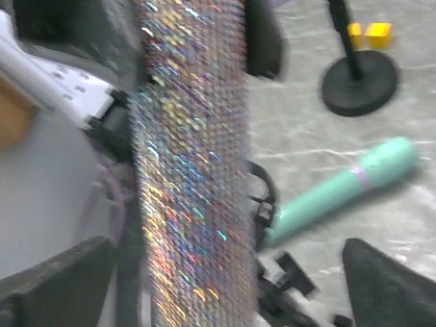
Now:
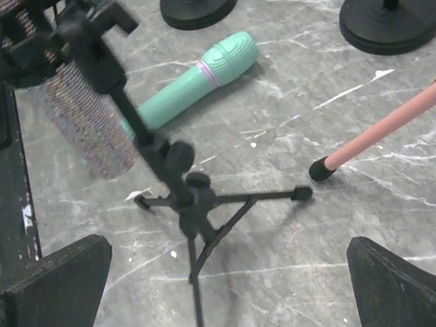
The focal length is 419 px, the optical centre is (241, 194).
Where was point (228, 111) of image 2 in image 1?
[378, 214]
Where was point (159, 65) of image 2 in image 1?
[313, 151]
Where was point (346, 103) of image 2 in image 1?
out of view
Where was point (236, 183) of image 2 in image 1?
hidden
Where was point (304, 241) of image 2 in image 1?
out of view
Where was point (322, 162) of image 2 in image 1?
out of view
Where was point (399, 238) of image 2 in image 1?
out of view
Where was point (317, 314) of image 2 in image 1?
out of view
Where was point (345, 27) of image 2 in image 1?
out of view
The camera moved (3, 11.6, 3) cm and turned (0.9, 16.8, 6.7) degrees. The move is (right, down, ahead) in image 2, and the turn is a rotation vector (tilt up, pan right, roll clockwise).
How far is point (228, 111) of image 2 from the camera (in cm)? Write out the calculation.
Match in image 1: (378, 214)
Lens distortion: small
With the camera's turn undone = (378, 214) rotated by (-0.9, -16.8, -6.7) degrees = (253, 211)
Parallax in y = 211 − 111 = 100 px
Pixels from centre = 211 − 194 = 17 px
Depth = (focal length × move down − pixels from centre × move ahead) ÷ parallax = (419 × 11.6 − 17 × 3) ÷ 100 = (4860.4 − 51) ÷ 100 = 4809.4 ÷ 100 = 48.1 cm
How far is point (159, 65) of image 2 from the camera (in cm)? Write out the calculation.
Match in image 1: (313, 151)
Lens distortion: small
With the camera's turn undone = (313, 151) rotated by (-0.9, -16.8, -6.7) degrees = (184, 157)
Parallax in y = 157 − 65 = 92 px
Pixels from centre = 157 − 194 = -37 px
Depth = (focal length × move down − pixels from centre × move ahead) ÷ parallax = (419 × 11.6 − (-37) × 3) ÷ 92 = (4860.4 − (-111)) ÷ 92 = 4971.4 ÷ 92 = 54.0 cm
